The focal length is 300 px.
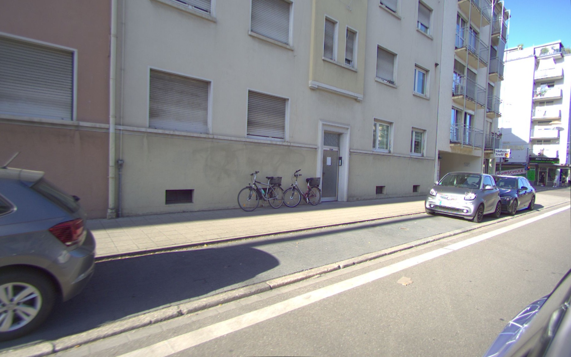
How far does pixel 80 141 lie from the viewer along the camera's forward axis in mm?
6401

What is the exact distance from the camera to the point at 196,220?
6.89 m

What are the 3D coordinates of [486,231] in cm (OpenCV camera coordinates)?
(543, 144, 784)

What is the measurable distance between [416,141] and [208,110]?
1299 cm

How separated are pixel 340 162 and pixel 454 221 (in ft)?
14.7

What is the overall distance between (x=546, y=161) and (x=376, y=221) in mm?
49221

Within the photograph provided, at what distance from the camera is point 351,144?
39.5ft

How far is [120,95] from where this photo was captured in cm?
683

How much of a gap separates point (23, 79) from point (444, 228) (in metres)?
10.2

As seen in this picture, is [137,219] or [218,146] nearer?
[137,219]

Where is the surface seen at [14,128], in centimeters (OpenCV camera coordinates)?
(-521, -86, 574)

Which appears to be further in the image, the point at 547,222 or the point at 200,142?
the point at 547,222

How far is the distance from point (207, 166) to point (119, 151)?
223cm

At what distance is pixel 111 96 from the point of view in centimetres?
664

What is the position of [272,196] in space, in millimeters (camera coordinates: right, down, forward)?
(-299, 651, 9479)

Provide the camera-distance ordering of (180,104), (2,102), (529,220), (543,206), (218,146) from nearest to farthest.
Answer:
(2,102)
(180,104)
(218,146)
(529,220)
(543,206)

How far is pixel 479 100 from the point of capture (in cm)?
2061

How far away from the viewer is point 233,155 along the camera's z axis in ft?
28.8

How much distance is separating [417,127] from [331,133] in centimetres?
660

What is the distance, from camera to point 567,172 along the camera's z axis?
44.2 metres

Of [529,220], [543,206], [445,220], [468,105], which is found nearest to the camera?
[445,220]

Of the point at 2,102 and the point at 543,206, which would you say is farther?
the point at 543,206

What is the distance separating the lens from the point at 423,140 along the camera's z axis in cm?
1623
